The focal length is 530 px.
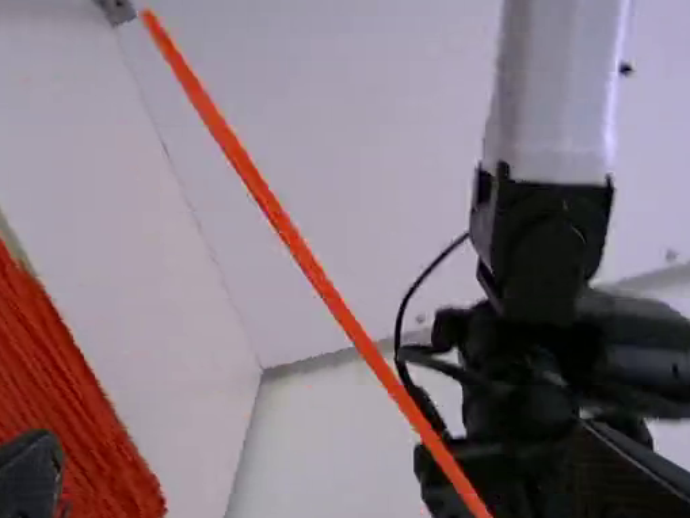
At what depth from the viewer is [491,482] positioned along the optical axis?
0.23 meters

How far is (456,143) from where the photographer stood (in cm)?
80.8

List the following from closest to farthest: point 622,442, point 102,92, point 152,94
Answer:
point 622,442, point 102,92, point 152,94

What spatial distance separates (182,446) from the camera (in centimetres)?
61.9

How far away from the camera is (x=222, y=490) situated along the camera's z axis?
0.70 metres

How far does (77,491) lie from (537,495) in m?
0.36

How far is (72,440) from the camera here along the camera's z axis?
0.43 m

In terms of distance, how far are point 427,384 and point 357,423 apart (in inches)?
5.18

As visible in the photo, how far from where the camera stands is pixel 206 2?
72.2 cm

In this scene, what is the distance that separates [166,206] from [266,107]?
0.678ft

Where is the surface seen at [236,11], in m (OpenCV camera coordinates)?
(-0.151, -0.344, 0.728)

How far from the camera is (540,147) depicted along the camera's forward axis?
26.9cm

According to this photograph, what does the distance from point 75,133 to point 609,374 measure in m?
0.55

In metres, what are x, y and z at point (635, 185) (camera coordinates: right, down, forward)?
(0.443, -0.113, 0.837)

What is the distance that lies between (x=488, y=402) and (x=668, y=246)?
0.76 m

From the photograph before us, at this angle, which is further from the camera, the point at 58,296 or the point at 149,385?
the point at 149,385

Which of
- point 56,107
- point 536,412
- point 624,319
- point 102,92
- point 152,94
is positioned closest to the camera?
point 536,412

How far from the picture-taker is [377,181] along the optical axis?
0.83 m

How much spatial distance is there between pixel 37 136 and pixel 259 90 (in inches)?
13.65

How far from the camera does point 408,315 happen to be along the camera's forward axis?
3.039ft

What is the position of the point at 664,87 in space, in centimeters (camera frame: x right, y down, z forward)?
(45.4, -24.4, 77.9)

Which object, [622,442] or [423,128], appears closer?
[622,442]

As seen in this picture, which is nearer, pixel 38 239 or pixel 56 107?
pixel 38 239
